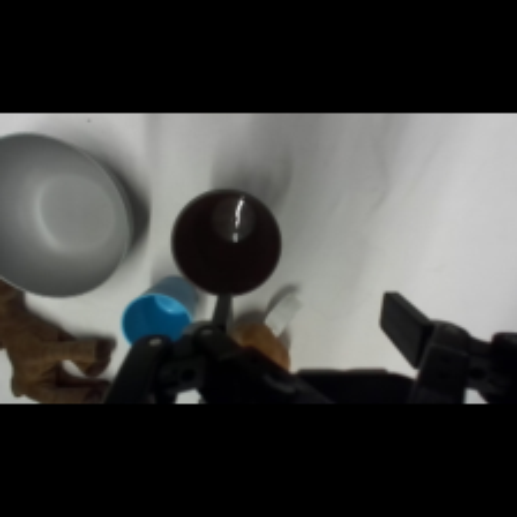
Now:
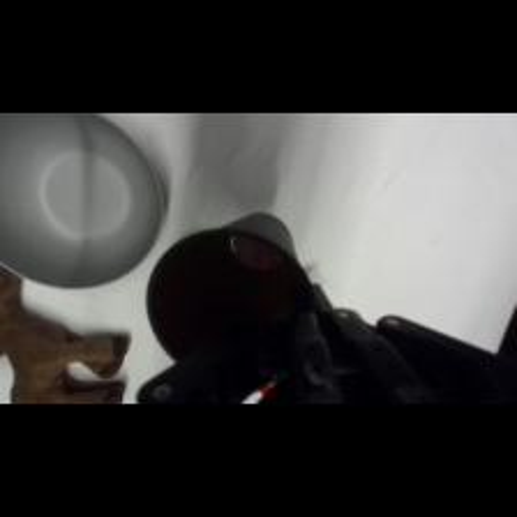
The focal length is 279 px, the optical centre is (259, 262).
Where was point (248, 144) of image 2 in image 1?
[223, 165]
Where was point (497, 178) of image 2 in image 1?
out of view
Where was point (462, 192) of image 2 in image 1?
[470, 217]
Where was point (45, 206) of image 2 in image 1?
[40, 221]
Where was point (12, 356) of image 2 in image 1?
[9, 350]
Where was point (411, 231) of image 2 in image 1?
[406, 258]
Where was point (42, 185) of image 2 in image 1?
[38, 203]
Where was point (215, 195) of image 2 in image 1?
hidden
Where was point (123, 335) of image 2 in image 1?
[109, 339]
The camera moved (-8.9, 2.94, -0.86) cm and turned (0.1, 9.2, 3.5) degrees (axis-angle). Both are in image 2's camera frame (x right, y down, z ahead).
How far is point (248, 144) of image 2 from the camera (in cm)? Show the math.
Same point in image 1: (223, 165)
Lens distortion: small
With the camera's turn undone = (223, 165) rotated by (-0.1, -9.2, -3.5) degrees = (170, 166)
Parallax in x = 170 − 248 = -78 px
Pixels from centre = 170 − 259 = -89 px
Depth = (focal length × move right − pixels from centre × move ahead) / parallax = (279 × (-8.9) − (-89) × (-0.86)) / (-78) = (-2483.1 − 76.54) / (-78) = -2559.64 / (-78) = 32.8 cm
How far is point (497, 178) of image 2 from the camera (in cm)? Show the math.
Same point in image 1: out of view, so can't triangulate
Depth ≈ 41.1 cm
